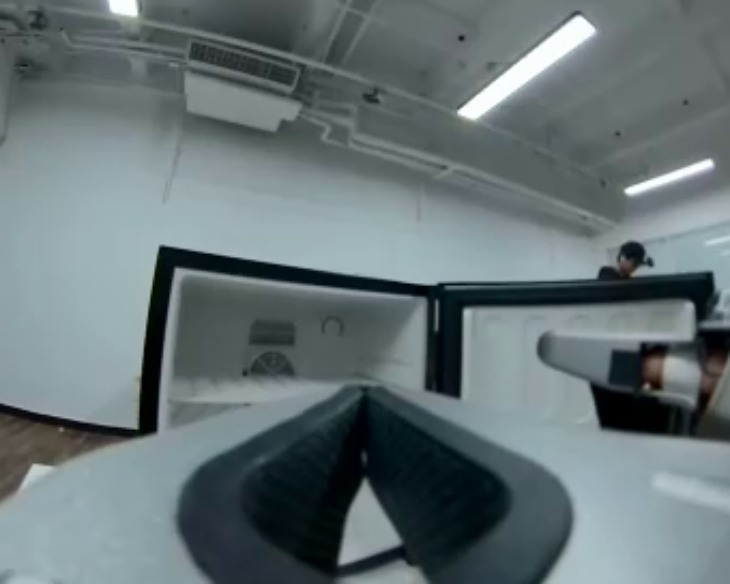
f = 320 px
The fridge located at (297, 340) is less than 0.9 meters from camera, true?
yep
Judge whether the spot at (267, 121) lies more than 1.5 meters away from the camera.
yep
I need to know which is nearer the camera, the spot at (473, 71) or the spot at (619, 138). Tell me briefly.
The spot at (473, 71) sits closer.
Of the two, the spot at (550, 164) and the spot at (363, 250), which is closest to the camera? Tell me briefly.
The spot at (363, 250) is the nearer one.
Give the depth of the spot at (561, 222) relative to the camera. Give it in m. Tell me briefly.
Its depth is about 4.81 meters.
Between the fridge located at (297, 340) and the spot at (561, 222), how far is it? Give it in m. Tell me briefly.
Best guess: 5.47 meters.
